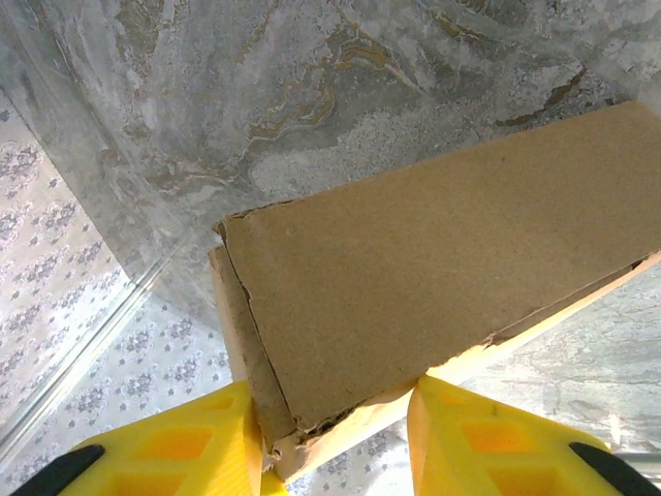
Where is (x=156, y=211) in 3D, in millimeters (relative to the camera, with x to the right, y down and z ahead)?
(-202, -43, 462)

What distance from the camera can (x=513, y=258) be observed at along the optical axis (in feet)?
0.331

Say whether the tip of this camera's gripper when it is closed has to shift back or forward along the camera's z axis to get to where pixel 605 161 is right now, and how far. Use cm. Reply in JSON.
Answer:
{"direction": "forward", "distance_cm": 3.1}

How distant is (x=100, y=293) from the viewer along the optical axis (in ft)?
2.480

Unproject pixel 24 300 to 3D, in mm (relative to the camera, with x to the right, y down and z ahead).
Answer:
(-447, 75, 579)

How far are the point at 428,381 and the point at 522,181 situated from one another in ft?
0.215

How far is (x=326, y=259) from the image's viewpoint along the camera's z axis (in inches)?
3.72

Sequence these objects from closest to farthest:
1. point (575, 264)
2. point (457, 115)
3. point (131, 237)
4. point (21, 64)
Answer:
point (575, 264)
point (457, 115)
point (21, 64)
point (131, 237)

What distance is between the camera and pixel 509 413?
73 millimetres

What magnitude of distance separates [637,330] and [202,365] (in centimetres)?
75.3

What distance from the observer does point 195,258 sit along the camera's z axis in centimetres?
52.7

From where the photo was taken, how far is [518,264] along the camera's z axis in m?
0.100

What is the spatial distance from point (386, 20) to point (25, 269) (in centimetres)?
60.0

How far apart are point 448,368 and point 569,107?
0.128 meters

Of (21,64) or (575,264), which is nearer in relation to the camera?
(575,264)

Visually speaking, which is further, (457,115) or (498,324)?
(457,115)

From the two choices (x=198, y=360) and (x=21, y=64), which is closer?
(x=21, y=64)

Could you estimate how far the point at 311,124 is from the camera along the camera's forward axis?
237 millimetres

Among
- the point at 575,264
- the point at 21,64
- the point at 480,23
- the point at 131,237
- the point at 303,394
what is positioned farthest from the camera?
the point at 131,237

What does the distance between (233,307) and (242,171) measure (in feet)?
0.789

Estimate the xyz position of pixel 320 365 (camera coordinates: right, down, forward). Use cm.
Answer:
(-0.2, 2.4, 8.2)

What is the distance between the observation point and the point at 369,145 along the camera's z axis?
0.227m

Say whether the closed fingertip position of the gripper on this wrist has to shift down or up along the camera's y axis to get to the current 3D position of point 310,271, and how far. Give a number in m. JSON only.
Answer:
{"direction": "up", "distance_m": 0.030}

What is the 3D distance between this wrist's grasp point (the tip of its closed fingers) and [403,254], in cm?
3.8

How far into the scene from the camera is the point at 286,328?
0.279 ft

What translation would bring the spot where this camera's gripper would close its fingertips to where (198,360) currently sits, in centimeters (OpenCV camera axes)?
(-27.2, 19.2, 72.6)
